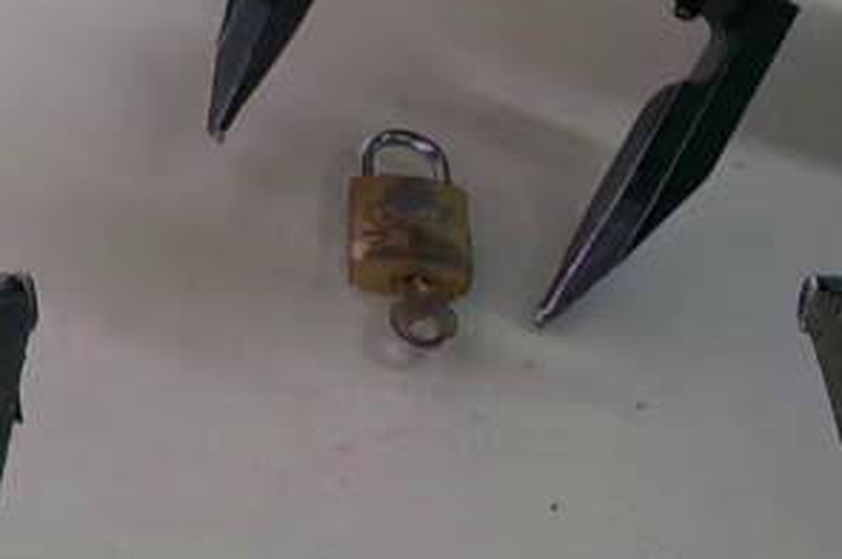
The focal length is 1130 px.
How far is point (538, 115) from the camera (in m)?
0.25
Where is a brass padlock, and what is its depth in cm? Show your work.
Pixel: (409, 221)
Opposite edges: (352, 238), (469, 238)
Apparent size = 469 - 352 = 117 px
Actual size ≈ 2.2 cm
Depth = focal length * actual size / apparent size = 1130 * 2.2 / 117 = 21.2 cm
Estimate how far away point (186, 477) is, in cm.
18.5
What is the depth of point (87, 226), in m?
0.22
